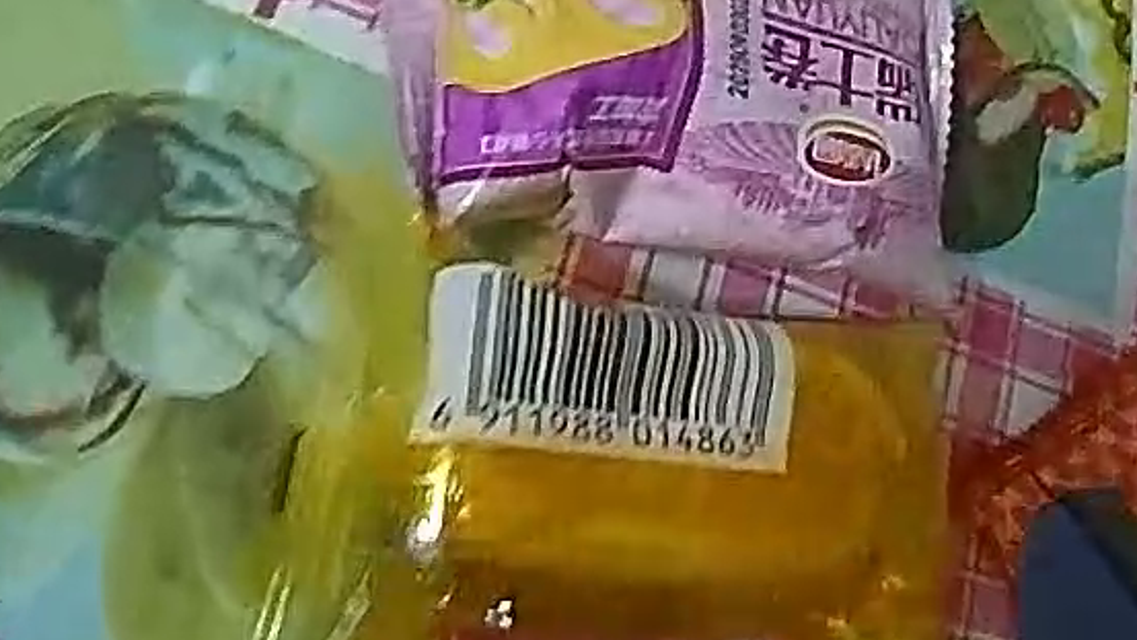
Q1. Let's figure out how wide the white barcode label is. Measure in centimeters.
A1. 1.9 cm

